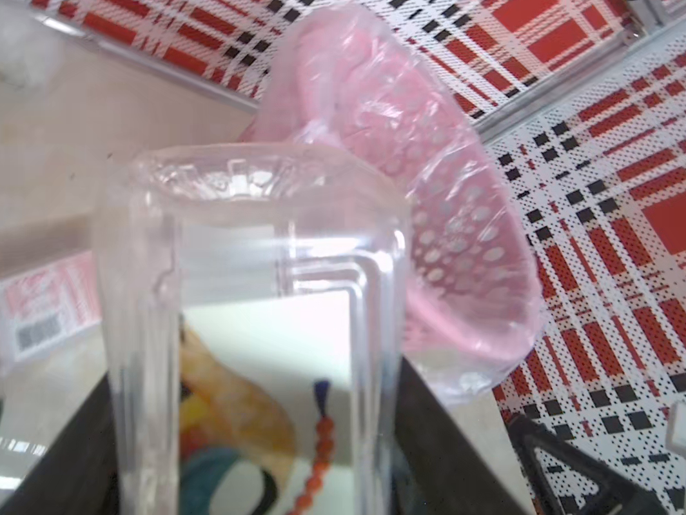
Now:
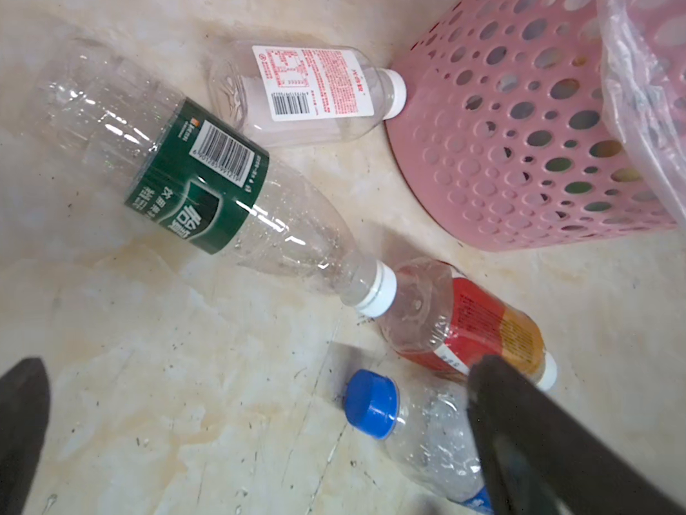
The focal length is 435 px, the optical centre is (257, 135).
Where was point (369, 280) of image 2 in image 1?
hidden
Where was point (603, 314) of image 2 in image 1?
hidden
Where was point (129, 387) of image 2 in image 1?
out of view
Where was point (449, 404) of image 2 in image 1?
out of view
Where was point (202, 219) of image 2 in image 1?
out of view
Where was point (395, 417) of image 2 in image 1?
out of view
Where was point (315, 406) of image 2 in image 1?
out of view
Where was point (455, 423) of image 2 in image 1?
out of view
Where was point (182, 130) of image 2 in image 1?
out of view
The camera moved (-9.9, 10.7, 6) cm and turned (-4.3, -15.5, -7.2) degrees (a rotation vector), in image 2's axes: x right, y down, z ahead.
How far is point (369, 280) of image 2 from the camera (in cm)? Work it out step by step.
Same point in image 1: hidden, so can't triangulate
Depth ≈ 25.8 cm
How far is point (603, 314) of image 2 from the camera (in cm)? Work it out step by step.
Same point in image 1: hidden, so can't triangulate
Depth ≈ 43.6 cm
